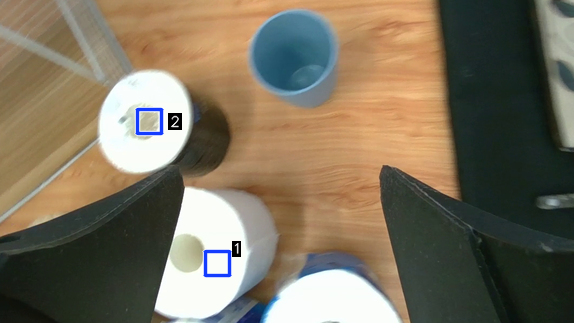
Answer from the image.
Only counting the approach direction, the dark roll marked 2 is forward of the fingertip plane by 5 in.
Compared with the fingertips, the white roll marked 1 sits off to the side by 2 in to the left.
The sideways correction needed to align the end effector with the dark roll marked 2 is 5 in to the left.
